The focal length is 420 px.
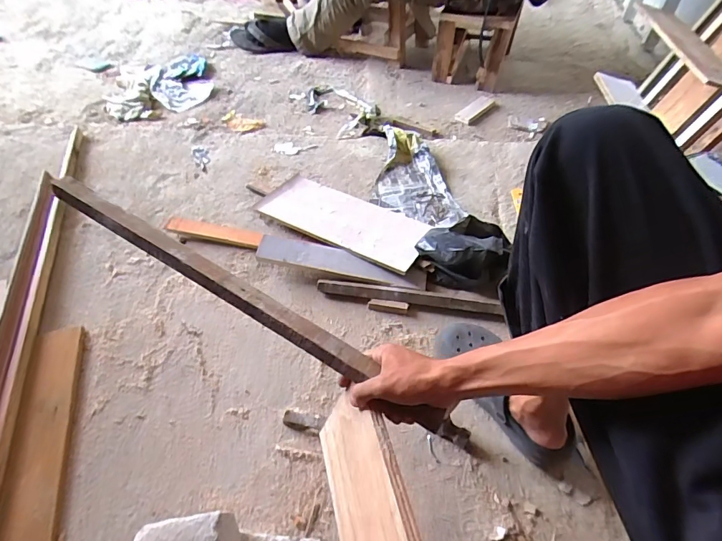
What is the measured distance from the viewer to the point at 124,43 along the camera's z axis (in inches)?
62.76

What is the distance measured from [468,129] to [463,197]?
361 mm

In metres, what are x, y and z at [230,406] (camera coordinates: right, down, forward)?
(-0.230, 0.239, 0.742)

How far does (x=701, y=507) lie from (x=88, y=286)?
40.80 inches

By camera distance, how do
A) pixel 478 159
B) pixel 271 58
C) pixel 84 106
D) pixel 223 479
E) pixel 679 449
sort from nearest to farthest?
pixel 679 449
pixel 223 479
pixel 478 159
pixel 84 106
pixel 271 58

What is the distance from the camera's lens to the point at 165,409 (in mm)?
737

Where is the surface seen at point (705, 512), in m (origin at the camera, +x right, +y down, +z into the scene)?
(0.278, 0.195, 0.340)

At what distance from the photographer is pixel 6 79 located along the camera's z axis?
1.439 metres

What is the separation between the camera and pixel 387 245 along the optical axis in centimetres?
89.3

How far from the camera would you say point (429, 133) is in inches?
48.92

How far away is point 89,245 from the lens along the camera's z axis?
3.187 ft

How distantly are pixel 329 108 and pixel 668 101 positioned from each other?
948 mm

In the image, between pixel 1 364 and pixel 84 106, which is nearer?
pixel 1 364

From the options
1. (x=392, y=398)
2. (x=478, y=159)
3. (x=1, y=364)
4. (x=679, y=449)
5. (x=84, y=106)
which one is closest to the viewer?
(x=679, y=449)

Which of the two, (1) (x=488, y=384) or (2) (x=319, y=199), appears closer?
(1) (x=488, y=384)

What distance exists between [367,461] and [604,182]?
0.378 m

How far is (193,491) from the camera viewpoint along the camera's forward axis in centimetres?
65.9

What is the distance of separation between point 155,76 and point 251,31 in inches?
14.54

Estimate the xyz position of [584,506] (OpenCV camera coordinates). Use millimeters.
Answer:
(340, 359, 641)

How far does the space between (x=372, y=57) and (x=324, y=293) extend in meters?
1.021

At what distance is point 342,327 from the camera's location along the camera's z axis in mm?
831

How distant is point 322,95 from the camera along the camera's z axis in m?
1.377

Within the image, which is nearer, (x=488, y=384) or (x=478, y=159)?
(x=488, y=384)
